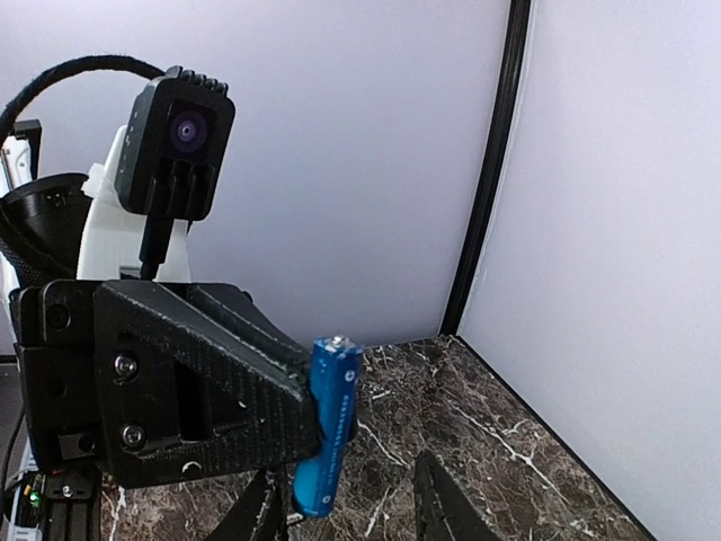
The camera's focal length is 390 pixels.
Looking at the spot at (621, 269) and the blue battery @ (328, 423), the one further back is the spot at (621, 269).
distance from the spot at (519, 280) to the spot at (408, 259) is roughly 22.9 cm
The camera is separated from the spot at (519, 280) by 70.5 cm.
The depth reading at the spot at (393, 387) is 66.6 cm.
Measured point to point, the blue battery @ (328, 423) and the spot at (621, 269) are 59.6 cm apart.
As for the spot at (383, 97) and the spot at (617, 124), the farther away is the spot at (383, 97).
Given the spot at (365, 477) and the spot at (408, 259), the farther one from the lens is the spot at (408, 259).
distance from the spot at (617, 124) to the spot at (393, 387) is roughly 58.6 cm
